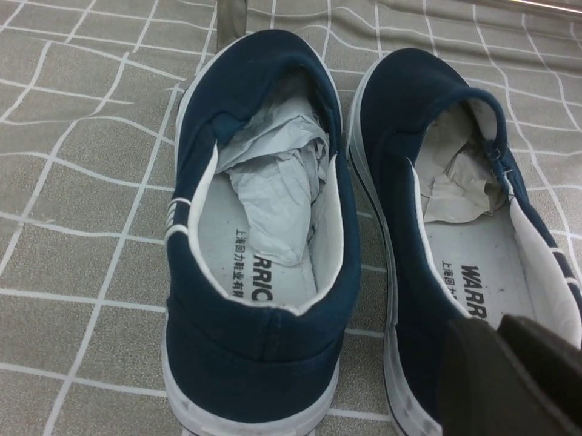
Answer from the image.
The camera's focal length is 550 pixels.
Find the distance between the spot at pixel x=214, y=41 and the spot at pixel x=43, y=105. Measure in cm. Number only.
14.2
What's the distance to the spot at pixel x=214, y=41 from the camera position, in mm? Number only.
422
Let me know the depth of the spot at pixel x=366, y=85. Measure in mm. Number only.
326
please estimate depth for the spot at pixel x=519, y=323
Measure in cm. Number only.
11.0
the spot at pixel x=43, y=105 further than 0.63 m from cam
No
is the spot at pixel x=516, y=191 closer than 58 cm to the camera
Yes
